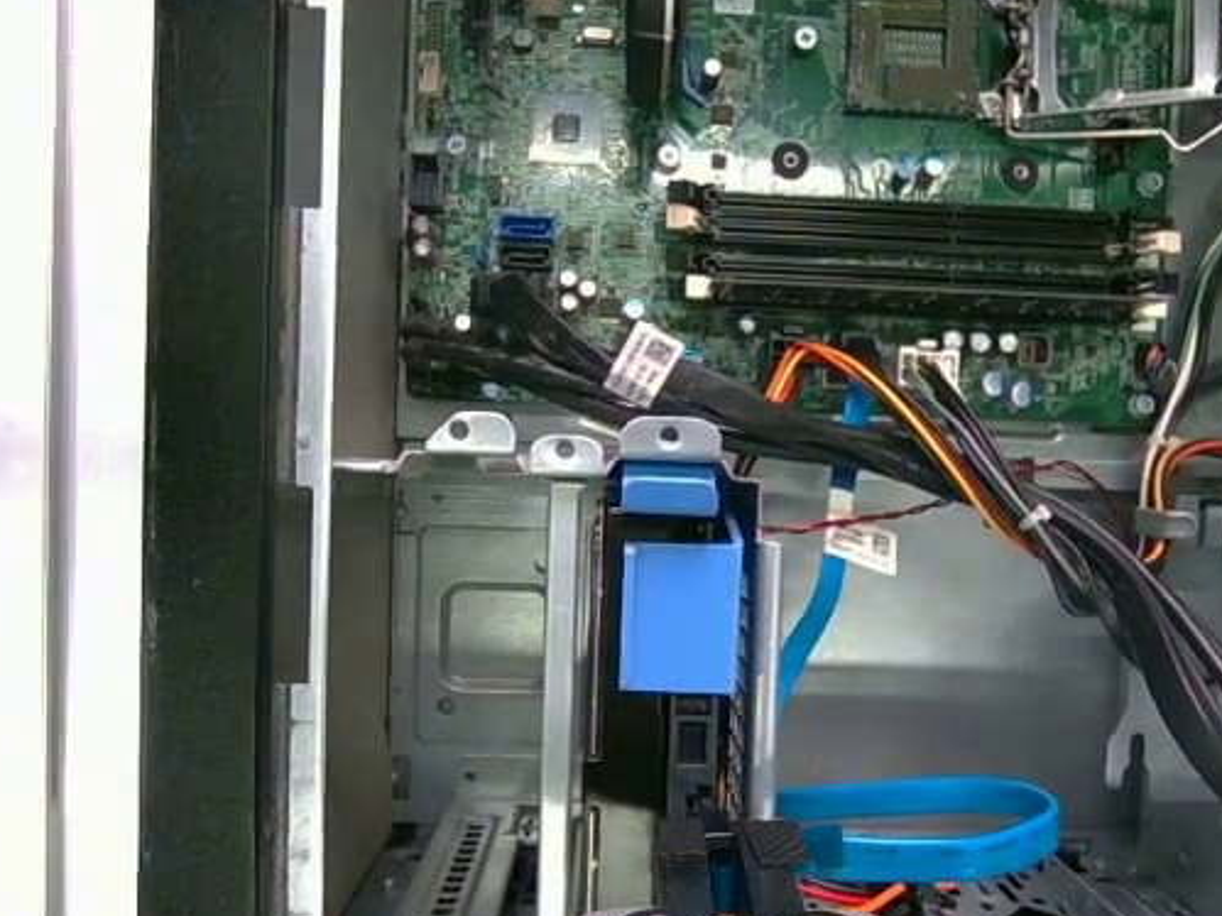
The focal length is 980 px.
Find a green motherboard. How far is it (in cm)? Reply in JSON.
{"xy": [821, 123], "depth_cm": 31.1}
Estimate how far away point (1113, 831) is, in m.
0.336
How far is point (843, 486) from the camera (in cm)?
27.1
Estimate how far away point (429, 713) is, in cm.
32.0
